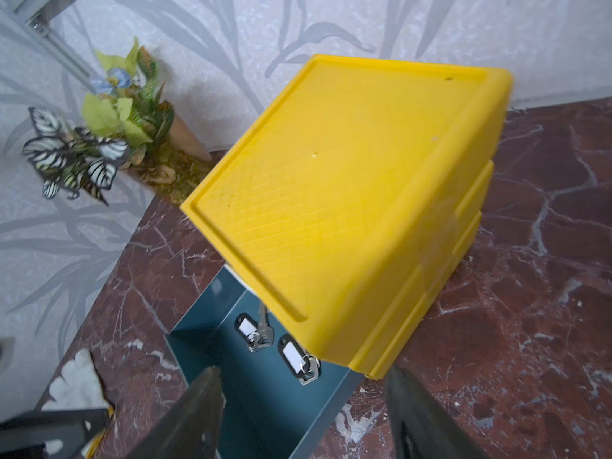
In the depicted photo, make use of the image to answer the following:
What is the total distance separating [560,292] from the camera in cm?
28.2

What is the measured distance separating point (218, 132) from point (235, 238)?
23.18 inches

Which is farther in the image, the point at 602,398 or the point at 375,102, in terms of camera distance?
the point at 602,398

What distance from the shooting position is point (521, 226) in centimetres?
32.7

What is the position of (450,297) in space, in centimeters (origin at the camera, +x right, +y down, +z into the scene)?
(17.9, 7.8, 32.1)

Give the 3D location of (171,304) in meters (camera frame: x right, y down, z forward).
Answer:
(-0.268, 0.138, 0.508)

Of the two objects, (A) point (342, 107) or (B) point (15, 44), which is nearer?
(A) point (342, 107)

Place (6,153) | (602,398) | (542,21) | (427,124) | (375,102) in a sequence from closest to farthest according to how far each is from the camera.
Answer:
1. (427,124)
2. (375,102)
3. (602,398)
4. (542,21)
5. (6,153)

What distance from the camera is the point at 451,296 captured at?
1.055 ft

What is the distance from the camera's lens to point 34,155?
385 millimetres

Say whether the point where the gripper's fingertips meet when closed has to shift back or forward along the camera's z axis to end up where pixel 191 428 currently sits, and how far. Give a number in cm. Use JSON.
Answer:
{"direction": "back", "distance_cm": 2.5}

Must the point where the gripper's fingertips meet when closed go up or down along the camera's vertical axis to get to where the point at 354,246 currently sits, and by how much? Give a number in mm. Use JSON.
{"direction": "up", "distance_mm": 42}

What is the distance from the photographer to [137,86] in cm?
51.2

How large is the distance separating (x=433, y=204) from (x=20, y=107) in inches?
32.25

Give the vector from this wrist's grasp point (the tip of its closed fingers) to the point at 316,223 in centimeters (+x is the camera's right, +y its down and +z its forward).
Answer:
(0.7, -5.5, 8.0)

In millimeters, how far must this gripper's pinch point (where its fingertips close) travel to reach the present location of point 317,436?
167

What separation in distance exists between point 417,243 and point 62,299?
2.671 feet

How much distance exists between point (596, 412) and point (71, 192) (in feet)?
2.26

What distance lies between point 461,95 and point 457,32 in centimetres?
30.0

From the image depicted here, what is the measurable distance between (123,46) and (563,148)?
804 millimetres

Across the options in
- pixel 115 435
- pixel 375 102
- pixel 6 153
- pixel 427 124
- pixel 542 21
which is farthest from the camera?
pixel 6 153

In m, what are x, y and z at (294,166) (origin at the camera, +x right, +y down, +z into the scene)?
(-0.010, -0.048, 0.209)

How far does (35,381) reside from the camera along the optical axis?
1.906 ft

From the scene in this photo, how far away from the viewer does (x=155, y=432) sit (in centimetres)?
6.5

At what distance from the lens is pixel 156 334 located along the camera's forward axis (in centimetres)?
48.7

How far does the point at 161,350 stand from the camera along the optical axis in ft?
1.52

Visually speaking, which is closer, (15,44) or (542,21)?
(542,21)
